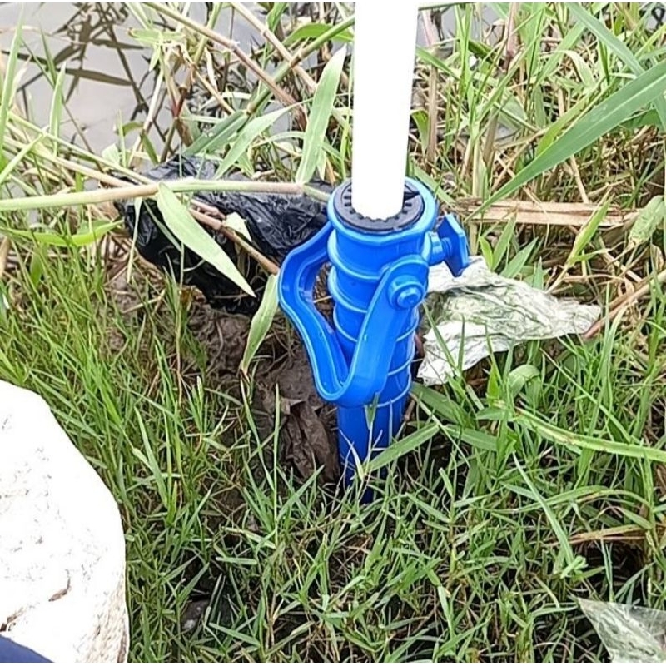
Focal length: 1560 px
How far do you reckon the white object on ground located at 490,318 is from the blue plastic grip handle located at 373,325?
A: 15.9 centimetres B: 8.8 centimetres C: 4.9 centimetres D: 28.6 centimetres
B

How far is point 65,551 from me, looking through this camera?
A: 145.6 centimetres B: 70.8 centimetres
B

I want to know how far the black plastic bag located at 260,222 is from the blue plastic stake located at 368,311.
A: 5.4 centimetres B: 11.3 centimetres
B

